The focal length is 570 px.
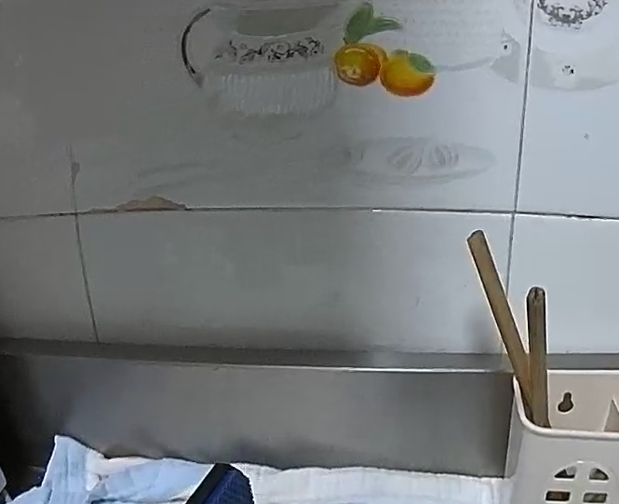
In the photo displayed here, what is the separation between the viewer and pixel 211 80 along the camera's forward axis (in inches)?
15.04

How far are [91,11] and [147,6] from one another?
0.048 m

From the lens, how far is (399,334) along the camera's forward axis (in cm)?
41.9

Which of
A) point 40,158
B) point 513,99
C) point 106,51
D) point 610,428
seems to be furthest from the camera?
point 40,158

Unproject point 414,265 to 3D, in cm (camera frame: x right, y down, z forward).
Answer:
(7.4, 0.9, 40.0)

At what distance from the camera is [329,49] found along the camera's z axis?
36.3 centimetres

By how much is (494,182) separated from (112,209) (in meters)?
0.283

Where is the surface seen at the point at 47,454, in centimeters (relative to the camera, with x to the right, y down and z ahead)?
(-25.9, 17.4, 47.7)

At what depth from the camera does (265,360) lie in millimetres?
419

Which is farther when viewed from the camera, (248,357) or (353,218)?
(248,357)

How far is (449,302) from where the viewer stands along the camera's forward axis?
40.5cm

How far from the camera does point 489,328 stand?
0.405 metres

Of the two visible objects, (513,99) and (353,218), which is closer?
(513,99)

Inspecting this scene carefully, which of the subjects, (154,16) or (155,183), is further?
(155,183)

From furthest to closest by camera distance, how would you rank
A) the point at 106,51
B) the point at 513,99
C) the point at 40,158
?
1. the point at 40,158
2. the point at 106,51
3. the point at 513,99

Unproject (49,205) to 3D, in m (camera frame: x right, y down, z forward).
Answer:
(-0.214, -0.040, 0.431)

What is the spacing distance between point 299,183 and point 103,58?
17.7 cm

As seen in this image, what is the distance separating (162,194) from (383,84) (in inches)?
6.88

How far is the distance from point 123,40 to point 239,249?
17.7cm

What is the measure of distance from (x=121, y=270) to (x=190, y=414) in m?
0.123

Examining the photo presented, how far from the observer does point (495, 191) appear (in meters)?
0.375

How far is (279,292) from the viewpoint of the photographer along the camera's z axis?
1.387 ft

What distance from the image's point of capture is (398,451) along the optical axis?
1.363 ft
